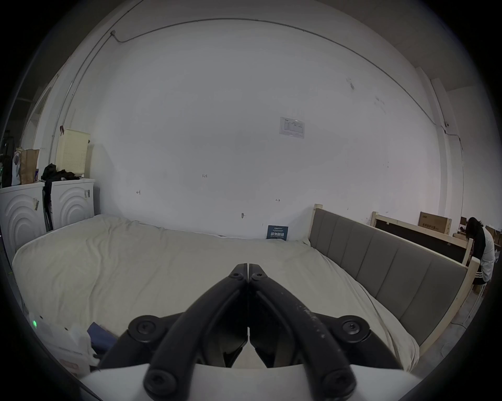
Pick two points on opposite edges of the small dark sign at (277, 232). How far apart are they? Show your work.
Physical span: about 17.2 cm
Edges: (267, 231), (287, 233)
Span in pixels = sqrt((287 - 267)^2 + (233 - 231)^2) = 20 px
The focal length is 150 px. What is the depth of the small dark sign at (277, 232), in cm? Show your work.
Distance from the camera = focal length * physical span / span in pixels = 150 * 17.2 / 20 = 129.0 cm
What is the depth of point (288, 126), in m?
1.13
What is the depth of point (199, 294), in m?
0.46
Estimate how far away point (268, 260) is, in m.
0.80
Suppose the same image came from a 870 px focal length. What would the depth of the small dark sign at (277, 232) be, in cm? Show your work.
Distance from the camera = focal length * physical span / span in pixels = 870 * 17.2 / 20 = 748.2 cm
